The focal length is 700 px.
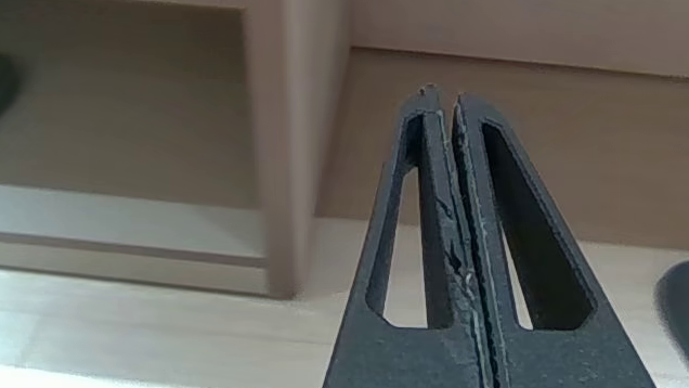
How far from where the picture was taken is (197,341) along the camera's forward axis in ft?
2.768

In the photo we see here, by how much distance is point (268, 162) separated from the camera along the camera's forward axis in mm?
718

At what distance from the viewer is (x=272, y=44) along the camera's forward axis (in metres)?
0.611

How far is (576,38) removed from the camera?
1147mm

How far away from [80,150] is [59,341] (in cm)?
25.1

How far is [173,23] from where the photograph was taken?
44.95 inches

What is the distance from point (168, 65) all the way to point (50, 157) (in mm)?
229

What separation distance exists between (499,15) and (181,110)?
54.0 cm

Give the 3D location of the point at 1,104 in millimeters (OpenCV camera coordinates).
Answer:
(-472, -126, 992)

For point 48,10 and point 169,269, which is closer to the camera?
point 169,269

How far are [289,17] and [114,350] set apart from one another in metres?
0.460

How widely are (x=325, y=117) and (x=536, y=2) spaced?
432mm

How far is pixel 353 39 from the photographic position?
121.1 cm

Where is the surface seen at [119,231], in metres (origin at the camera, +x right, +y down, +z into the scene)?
(-0.265, 0.042, 0.857)

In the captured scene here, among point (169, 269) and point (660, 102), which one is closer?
point (169, 269)

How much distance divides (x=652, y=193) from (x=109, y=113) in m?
0.786

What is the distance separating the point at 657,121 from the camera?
1.095 metres

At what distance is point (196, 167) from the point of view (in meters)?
0.926

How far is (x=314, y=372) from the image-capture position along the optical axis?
2.676ft

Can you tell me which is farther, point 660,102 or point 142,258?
point 660,102

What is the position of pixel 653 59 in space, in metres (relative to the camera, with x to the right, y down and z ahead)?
(0.533, -0.232, 1.152)
